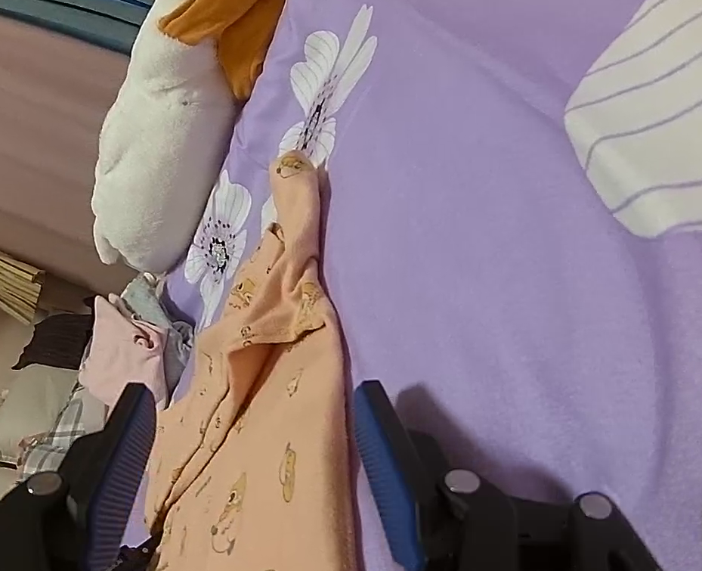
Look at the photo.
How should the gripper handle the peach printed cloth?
Grip it gently by an edge and lift it slowly so that it doesn't bunch up or snag.

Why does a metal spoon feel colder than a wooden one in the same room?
Metal conducts heat away from your hand faster than wood does, so it feels colder.

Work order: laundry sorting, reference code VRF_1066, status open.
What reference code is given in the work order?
The reference code in the work order is VRF_1066.

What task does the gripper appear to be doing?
It seems to be handling or folding a piece of clothing laid on a bed.

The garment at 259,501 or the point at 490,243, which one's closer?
point at 490,243

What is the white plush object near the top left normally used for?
Cuddling or decoration.

